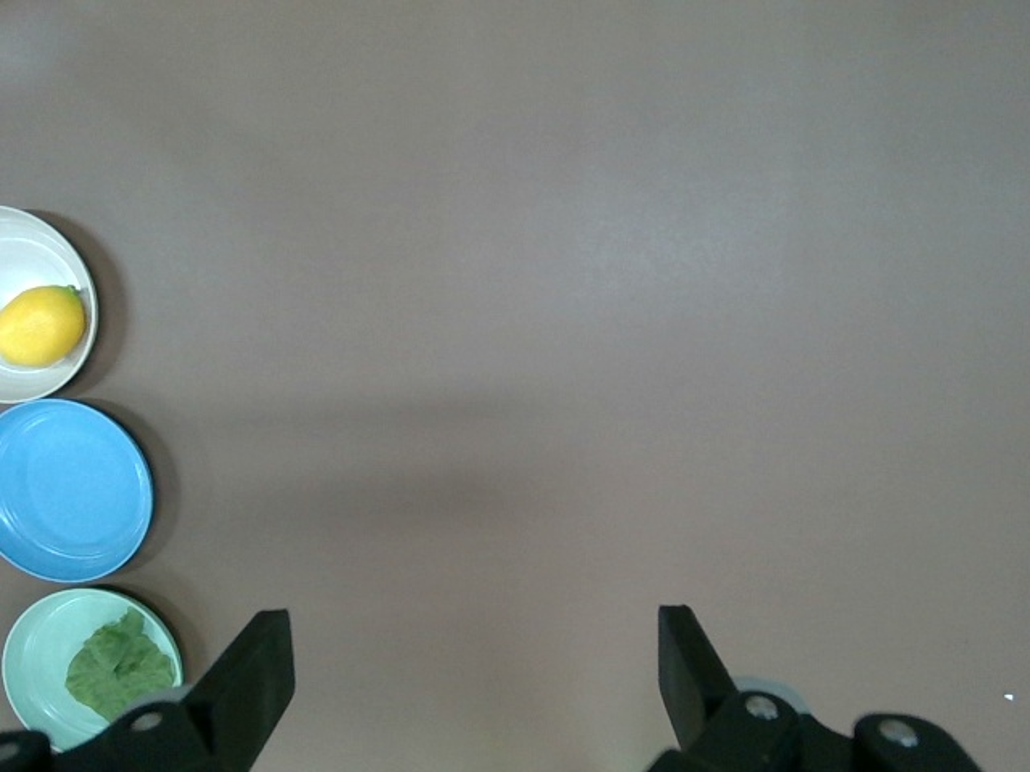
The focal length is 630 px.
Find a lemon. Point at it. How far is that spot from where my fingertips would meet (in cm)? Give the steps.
Where the fingertips would meet: pixel (478, 615), depth ≈ 16.4 cm
Lemon: pixel (44, 320), depth ≈ 61.3 cm
Ahead = object depth − fingertip depth = 61.3 − 16.4 = 44.9 cm
Right of the fingertips ≈ -46.2 cm
Down from the fingertips ≈ -12.7 cm
Straight-line distance = √(ahead² + right² + down²) = √(44.9² + (-46.2)² + (-12.7)²) = 65.7 cm
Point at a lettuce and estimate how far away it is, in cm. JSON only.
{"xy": [119, 666], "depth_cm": 65.5}
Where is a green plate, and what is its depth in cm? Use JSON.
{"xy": [52, 631], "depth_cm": 66.6}
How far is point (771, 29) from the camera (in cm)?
57.4
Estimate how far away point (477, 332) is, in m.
0.626
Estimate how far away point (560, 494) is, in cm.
64.3
